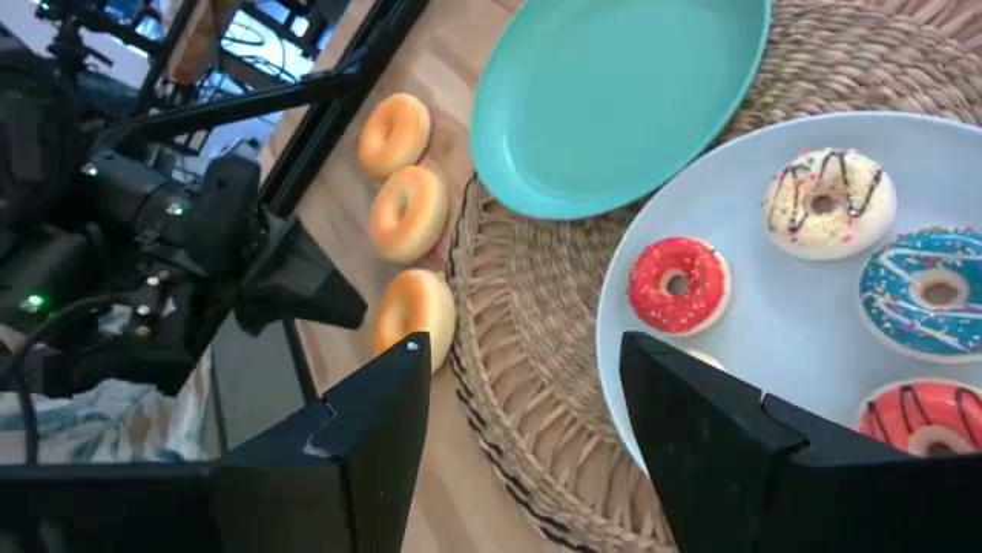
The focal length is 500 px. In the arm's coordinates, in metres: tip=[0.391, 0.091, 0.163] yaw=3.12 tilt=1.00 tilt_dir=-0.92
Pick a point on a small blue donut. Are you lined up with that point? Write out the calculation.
Small blue donut: at (922, 274)
Going straight down, the gripper lands at: (772, 409)
Gap right in the picture ≈ 0.063 m
Gap up in the picture ≈ 0.043 m
Picture right, in the arm's axes = (cos(yaw), sin(yaw)) = (cos(3.12), sin(3.12)) = (-1.000, 0.022)
Picture up, in the arm's axes = (-sin(yaw), cos(yaw)) = (-0.022, -1.000)
Move = gap right × picture right + gap up × picture up = 0.063 × (-1.000, 0.022) + 0.043 × (-0.022, -1.000) = (-0.064, -0.042) m
New position = tip + move = (0.391, 0.091) + (-0.064, -0.042) = (0.327, 0.049) m
Length of the move = √((-0.064)² + (-0.042)²) = 0.077 m
Lined up (within 0.02 m)? 0.077 ≥ 0.02, so no
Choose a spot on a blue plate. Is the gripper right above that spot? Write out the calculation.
Blue plate: at (619, 76)
Going straight down, the gripper lands at: (772, 409)
Gap right in the picture ≈ -0.053 m
Gap up in the picture ≈ 0.213 m
Picture right, in the arm's axes = (cos(yaw), sin(yaw)) = (cos(3.12), sin(3.12)) = (-1.000, 0.022)
Picture up, in the arm's axes = (-sin(yaw), cos(yaw)) = (-0.022, -1.000)
Move = gap right × picture right + gap up × picture up = -0.053 × (-1.000, 0.022) + 0.213 × (-0.022, -1.000) = (0.048, -0.214) m
New position = tip + move = (0.391, 0.091) + (0.048, -0.214) = (0.439, -0.123) m
Length of the move = √(0.048² + (-0.214)²) = 0.219 m
Lined up (within 0.02 m)? 0.219 ≥ 0.02, so no
